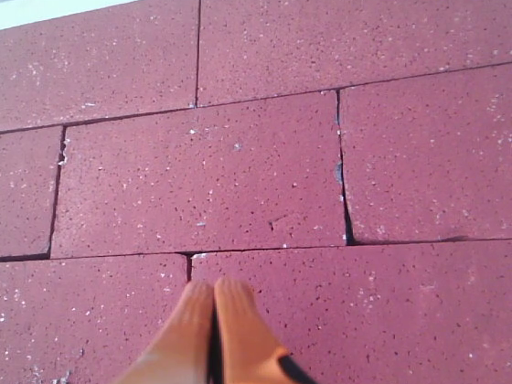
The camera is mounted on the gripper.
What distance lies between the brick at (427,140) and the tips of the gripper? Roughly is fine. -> Approximately 0.24 meters
